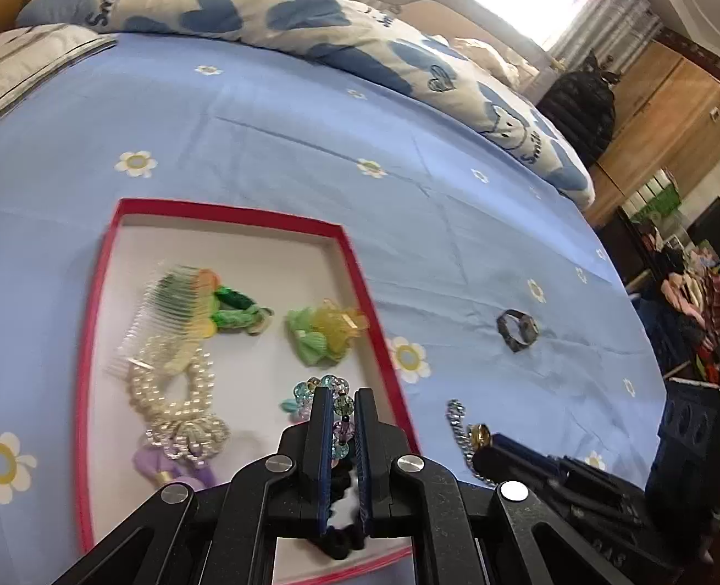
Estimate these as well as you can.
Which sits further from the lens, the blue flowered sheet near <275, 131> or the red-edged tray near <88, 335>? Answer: For the red-edged tray near <88, 335> versus the blue flowered sheet near <275, 131>, the deeper object is the blue flowered sheet.
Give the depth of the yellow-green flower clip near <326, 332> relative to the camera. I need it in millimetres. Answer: The depth of the yellow-green flower clip near <326, 332> is 248 millimetres.
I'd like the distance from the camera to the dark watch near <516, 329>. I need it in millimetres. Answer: Looking through the camera, the dark watch near <516, 329> is about 414 millimetres away.
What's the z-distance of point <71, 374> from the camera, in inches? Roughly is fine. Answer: Measured from the camera, point <71, 374> is 6 inches away.
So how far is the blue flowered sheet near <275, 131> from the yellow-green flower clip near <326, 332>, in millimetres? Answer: The blue flowered sheet near <275, 131> and the yellow-green flower clip near <326, 332> sit about 323 millimetres from each other.
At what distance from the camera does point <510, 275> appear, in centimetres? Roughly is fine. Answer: Along the camera's viewing axis, point <510, 275> is 49 centimetres out.
